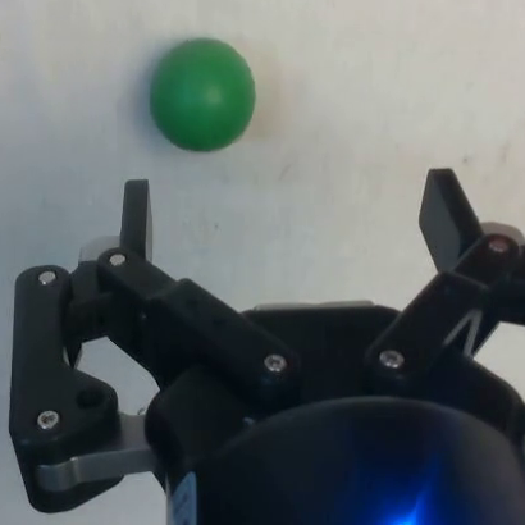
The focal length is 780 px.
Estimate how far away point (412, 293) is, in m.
0.41
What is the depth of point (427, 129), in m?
0.35
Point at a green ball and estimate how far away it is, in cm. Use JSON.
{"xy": [202, 92], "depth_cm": 29.9}
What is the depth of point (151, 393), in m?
0.45
